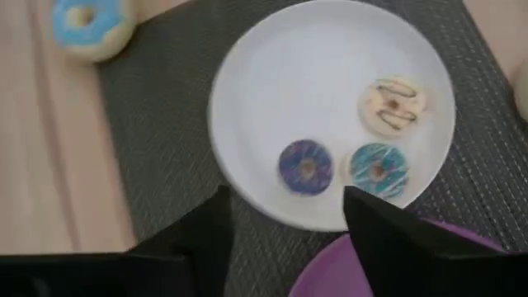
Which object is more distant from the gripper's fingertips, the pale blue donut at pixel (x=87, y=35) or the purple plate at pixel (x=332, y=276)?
pale blue donut
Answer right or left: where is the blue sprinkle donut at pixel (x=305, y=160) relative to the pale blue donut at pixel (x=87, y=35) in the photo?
right
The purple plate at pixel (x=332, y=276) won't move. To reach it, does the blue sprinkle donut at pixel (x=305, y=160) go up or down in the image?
down
